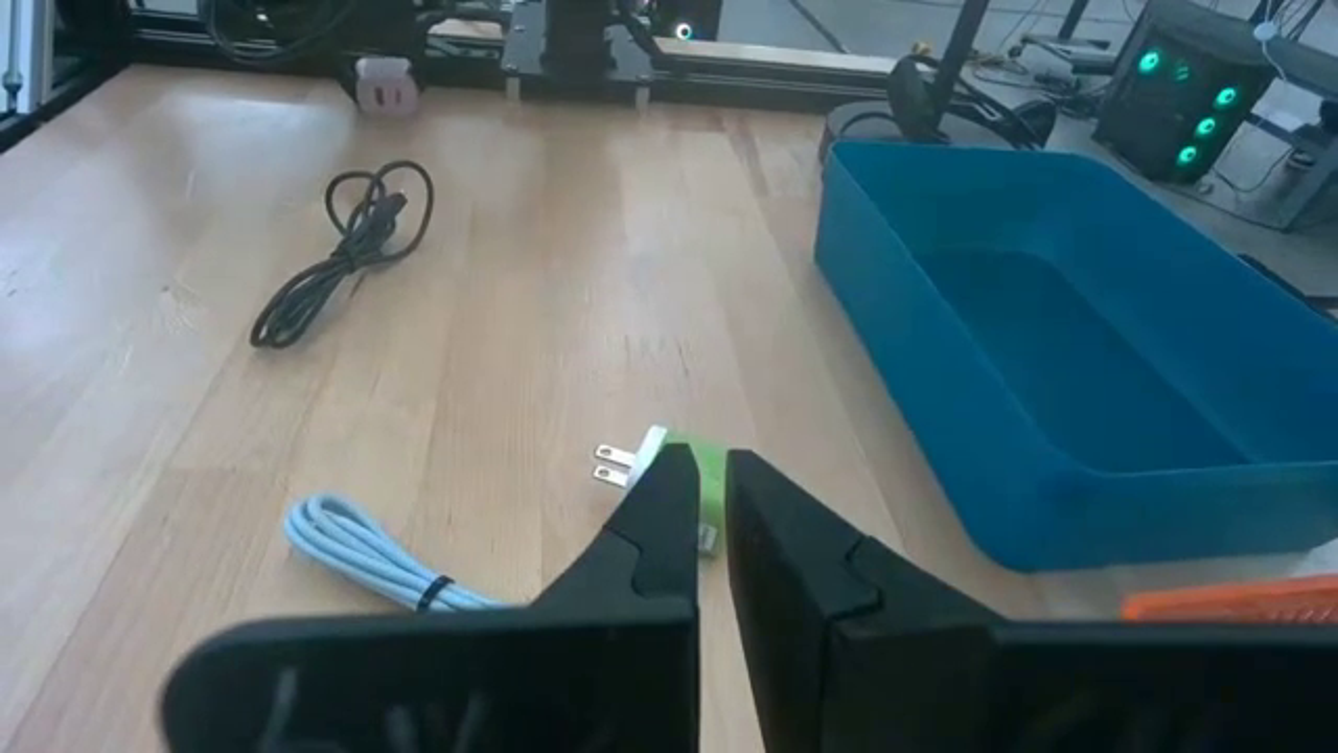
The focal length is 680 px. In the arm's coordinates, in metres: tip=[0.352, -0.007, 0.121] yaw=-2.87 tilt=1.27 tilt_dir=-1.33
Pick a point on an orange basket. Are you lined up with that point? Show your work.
Orange basket: at (1299, 599)
Going straight down, the gripper lands: below the image
Gap right in the image ≈ 0.191 m
Gap up in the image ≈ 0.045 m
Image right, in the arm's axes = (cos(yaw), sin(yaw)) = (cos(-2.87), sin(-2.87)) = (-0.963, -0.268)
Image up, in the arm's axes = (-sin(yaw), cos(yaw)) = (0.268, -0.963)
Move = gap right × image right + gap up × image up = 0.191 × (-0.963, -0.268) + 0.045 × (0.268, -0.963) = (-0.172, -0.095) m
Goal = tip + move = (0.352, -0.007) + (-0.172, -0.095) = (0.180, -0.102) m
Distance to move = √((-0.172)² + (-0.095)²) = 0.196 m
Lined up (within 0.02 m)? 0.196 ≥ 0.02, so no
